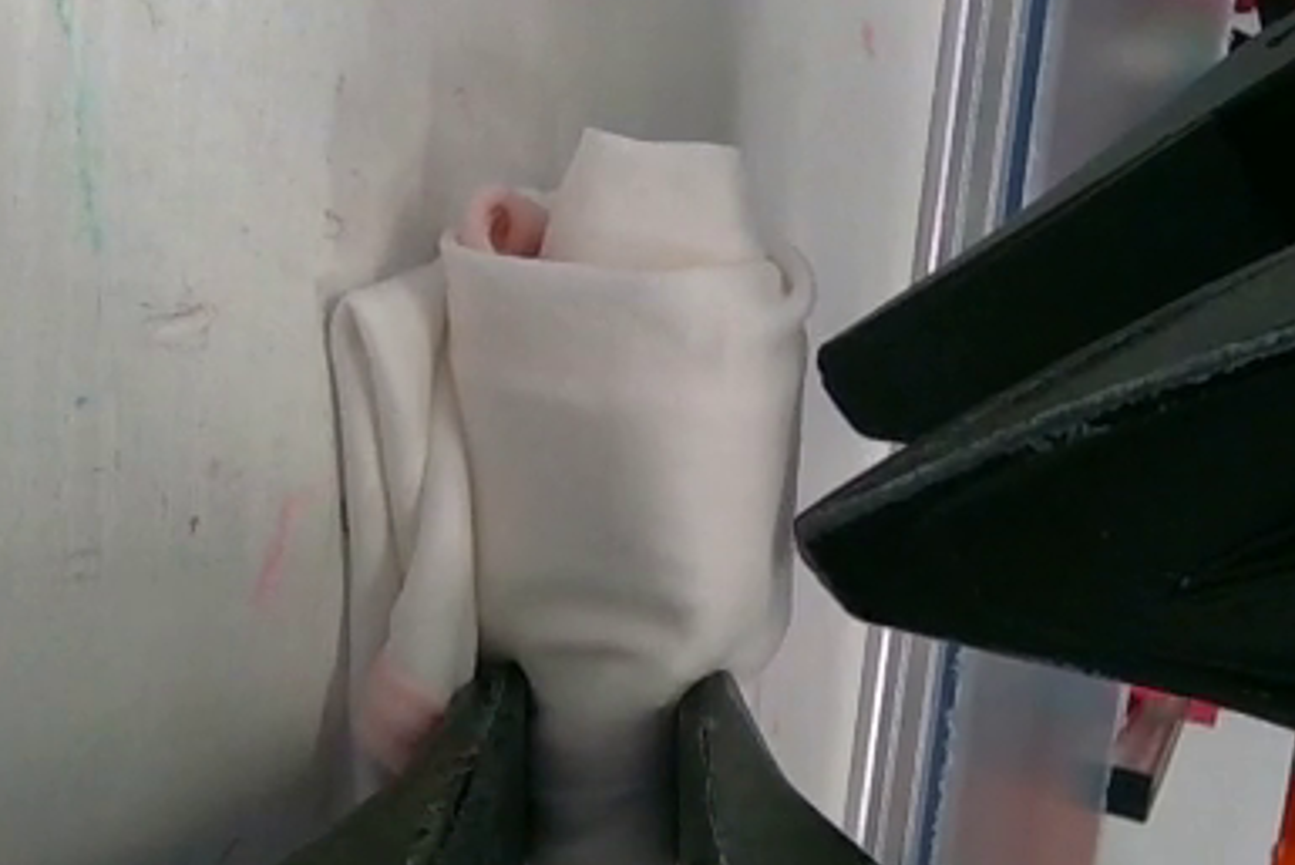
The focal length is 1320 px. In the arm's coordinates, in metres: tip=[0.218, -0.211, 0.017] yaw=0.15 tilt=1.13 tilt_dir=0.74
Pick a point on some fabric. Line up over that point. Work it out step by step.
Fabric: at (566, 395)
Spot straight below the gripper: (490, 659)
Error right in the picture ~ -0.014 m, after correcting for the viewing angle (in raw pixels, the point is right of the landing spot)
Error up in the picture ~ 0.037 m
Picture right, in the arm's axes = (cos(yaw), sin(yaw)) = (cos(0.15), sin(0.15)) = (0.989, 0.149)
Picture up, in the arm's axes = (-sin(yaw), cos(yaw)) = (-0.149, 0.989)
Move = error right * picture right + error up * picture up = -0.014 * (0.989, 0.149) + 0.037 * (-0.149, 0.989) = (-0.019, 0.035) m
Goal = tip + move = (0.218, -0.211) + (-0.019, 0.035) = (0.199, -0.176) m
Distance to move = sqrt((-0.019)**2 + 0.035**2) = 0.040 m
Lined up already (within 0.02 m)? 0.040 >= 0.02, so no
